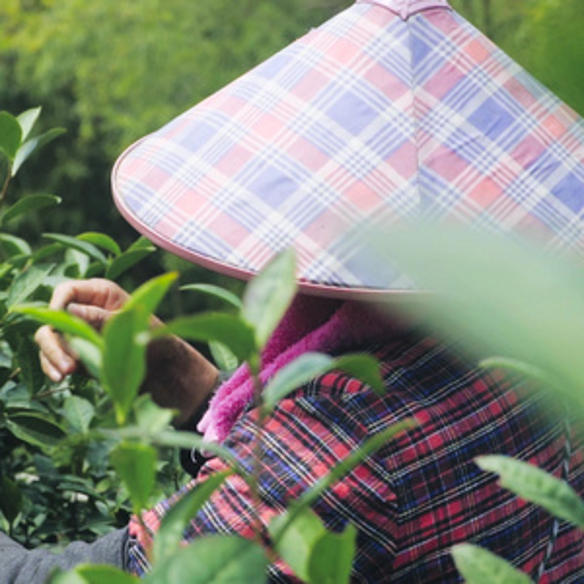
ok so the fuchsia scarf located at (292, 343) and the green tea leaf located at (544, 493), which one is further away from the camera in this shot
The fuchsia scarf

